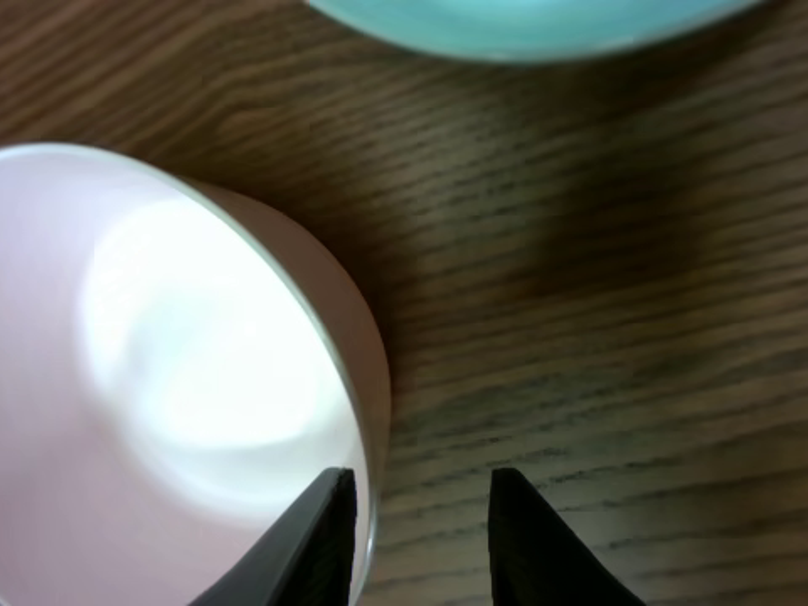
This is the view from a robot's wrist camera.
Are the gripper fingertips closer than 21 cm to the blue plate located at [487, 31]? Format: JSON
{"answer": true}
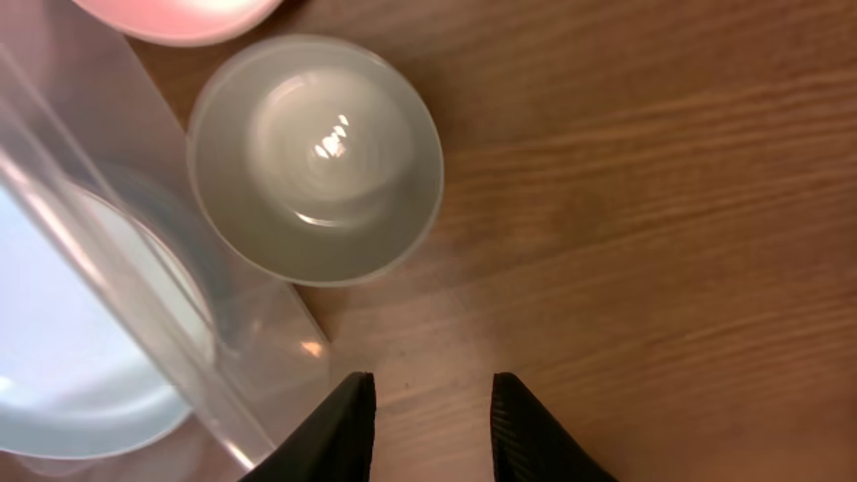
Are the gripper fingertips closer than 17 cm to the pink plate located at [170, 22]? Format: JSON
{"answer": false}
